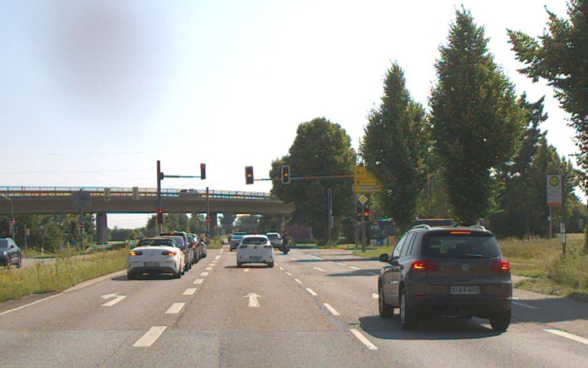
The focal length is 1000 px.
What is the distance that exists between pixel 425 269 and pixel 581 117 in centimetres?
1424

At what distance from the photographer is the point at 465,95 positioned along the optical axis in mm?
45871

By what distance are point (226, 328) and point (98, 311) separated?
184 inches

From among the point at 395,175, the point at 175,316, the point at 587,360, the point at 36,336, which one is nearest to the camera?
the point at 587,360

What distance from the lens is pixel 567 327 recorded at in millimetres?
17316

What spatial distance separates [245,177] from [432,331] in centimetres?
6305

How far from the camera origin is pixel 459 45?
47.3 metres

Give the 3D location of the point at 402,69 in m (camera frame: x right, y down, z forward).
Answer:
(7.16, -7.18, 66.97)

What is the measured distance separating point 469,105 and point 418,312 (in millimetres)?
31652

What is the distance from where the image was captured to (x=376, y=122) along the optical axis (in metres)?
66.2

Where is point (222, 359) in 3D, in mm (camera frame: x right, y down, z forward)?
(-901, 2098, 12520)

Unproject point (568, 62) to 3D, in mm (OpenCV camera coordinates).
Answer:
(7549, -3177, 27889)

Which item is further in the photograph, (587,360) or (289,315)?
(289,315)

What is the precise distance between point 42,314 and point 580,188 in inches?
616

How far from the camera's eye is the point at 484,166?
1845 inches

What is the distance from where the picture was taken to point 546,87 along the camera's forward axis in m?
28.4

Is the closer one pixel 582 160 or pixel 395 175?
pixel 582 160

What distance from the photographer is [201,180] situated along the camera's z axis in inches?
3058

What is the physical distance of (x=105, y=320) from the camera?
1825cm

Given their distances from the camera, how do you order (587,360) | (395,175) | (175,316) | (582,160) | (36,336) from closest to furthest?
(587,360)
(36,336)
(175,316)
(582,160)
(395,175)

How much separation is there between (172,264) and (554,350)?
21805mm

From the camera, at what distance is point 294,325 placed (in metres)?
17.4
